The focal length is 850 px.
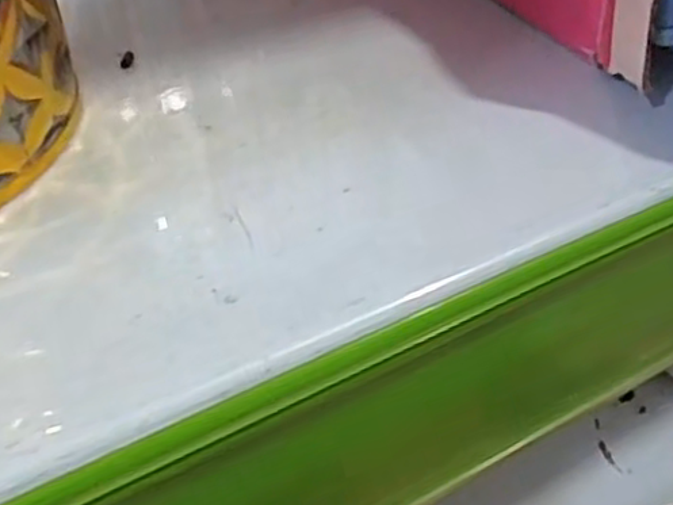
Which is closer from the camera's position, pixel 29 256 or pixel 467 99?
pixel 29 256

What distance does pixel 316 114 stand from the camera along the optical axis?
0.19 metres

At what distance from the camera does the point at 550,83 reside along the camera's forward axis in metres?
0.19

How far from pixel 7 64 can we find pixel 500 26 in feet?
0.38

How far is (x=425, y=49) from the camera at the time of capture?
20.9cm

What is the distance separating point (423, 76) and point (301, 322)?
8.1 centimetres

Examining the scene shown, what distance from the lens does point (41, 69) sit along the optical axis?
0.17m

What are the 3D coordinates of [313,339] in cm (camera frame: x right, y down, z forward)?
(-0.3, 1.3, 14.1)

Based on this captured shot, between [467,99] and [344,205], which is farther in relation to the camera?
[467,99]

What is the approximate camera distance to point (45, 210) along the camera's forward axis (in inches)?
6.71

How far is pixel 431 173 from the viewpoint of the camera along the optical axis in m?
0.17

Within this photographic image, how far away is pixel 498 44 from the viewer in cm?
20.8

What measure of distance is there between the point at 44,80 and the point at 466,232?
0.285 ft

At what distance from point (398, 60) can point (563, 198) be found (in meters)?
0.06

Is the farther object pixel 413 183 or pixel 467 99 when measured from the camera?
pixel 467 99

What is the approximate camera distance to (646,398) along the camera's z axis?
55.3cm

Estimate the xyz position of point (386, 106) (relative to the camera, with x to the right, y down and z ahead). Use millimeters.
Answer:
(12, -33, 190)

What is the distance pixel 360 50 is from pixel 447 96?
31 mm

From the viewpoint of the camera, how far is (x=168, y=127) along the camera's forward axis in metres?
0.19

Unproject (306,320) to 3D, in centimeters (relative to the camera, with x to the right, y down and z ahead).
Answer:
(-0.4, 1.1, 14.3)

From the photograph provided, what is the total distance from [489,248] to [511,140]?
0.03 m
